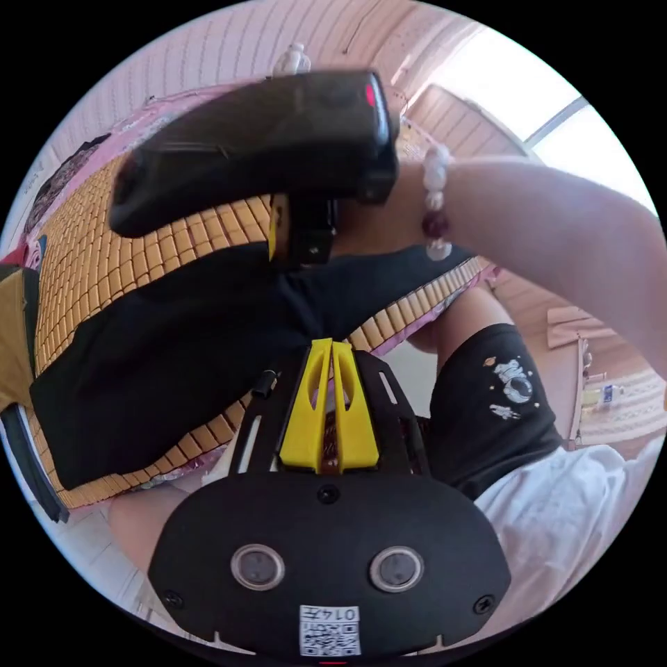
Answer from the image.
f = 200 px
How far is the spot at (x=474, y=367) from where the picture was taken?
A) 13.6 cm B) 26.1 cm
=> B) 26.1 cm
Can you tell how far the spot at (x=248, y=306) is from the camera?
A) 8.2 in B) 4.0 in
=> A) 8.2 in
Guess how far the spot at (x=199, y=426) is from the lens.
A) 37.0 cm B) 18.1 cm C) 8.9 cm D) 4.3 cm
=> B) 18.1 cm
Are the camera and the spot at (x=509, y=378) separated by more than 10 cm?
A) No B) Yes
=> B) Yes
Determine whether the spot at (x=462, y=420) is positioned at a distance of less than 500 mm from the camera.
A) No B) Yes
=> B) Yes
